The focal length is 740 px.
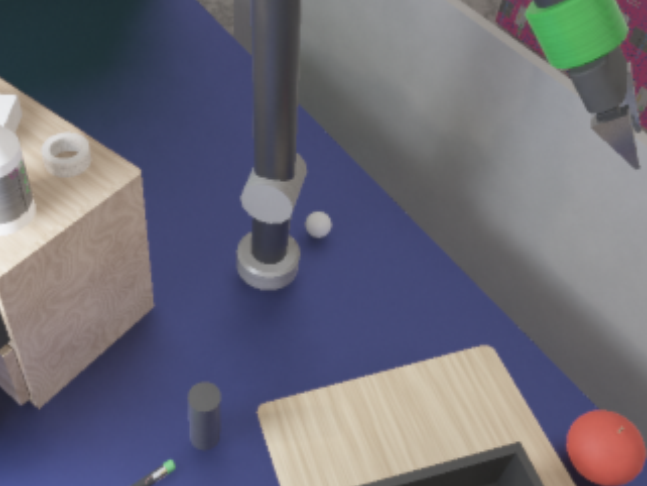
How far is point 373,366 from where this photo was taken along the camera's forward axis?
2.979ft

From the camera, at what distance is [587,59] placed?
2.112 feet

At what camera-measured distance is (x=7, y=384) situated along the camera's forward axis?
793mm

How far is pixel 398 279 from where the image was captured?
3.274 ft

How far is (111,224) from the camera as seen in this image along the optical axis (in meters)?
0.750
